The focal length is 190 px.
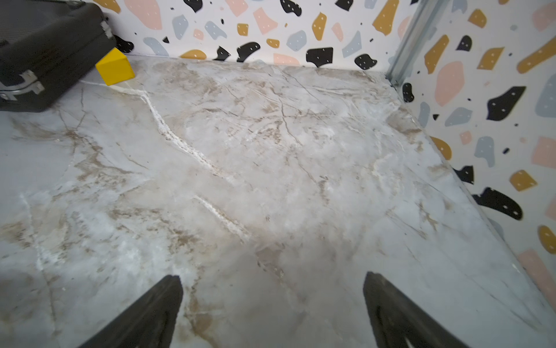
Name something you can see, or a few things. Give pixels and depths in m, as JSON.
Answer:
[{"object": "small yellow block", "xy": [116, 70], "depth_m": 0.290}]

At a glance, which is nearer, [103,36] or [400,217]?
[400,217]

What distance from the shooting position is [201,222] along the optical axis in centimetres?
17.9

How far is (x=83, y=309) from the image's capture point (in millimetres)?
135

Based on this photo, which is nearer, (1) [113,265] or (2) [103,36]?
(1) [113,265]

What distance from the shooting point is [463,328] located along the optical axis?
0.14 metres

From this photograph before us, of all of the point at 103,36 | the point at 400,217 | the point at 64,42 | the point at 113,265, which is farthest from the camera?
the point at 103,36

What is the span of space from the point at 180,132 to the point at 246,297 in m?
0.19

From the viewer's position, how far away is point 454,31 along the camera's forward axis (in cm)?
31.3

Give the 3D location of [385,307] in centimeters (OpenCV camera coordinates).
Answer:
(4.7, 5.3, 8.1)

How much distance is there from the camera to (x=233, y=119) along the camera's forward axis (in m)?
0.27

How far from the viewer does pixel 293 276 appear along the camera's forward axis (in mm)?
158

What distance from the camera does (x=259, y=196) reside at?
20.0 centimetres

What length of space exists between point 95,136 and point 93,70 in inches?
6.41

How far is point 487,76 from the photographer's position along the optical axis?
0.27 metres

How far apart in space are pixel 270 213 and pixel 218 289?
0.07m

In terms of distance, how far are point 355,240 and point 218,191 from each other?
13.9cm

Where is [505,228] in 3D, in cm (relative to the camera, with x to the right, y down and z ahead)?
(28.5, 6.4, 23.9)
